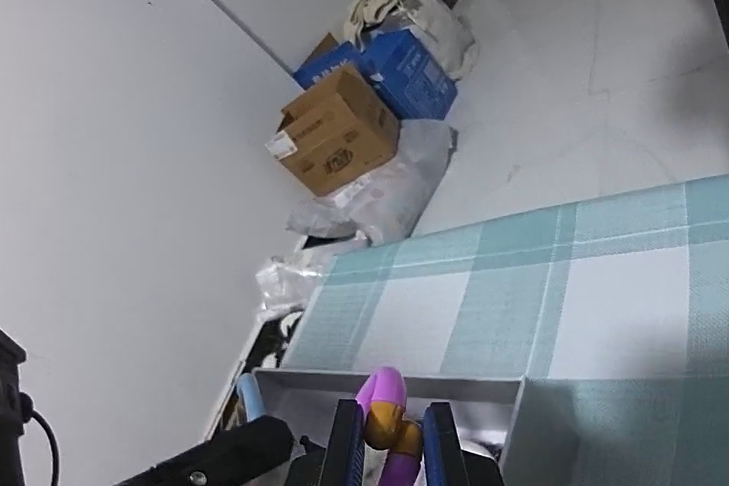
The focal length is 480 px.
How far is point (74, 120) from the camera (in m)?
0.841
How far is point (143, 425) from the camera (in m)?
0.954
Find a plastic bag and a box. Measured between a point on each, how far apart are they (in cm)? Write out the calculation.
Plastic bag: at (384, 204), depth: about 108.1 cm
Box: at (337, 131), depth: about 108.5 cm
Offset in the image plane: about 21.5 cm
Depth offset = 108.5 - 108.1 = 0.4 cm
Distance = sqrt(offset in the image plane^2 + depth offset^2) = sqrt(21.5^2 + 0.4^2) = 21.5 cm
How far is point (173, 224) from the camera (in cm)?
103.1
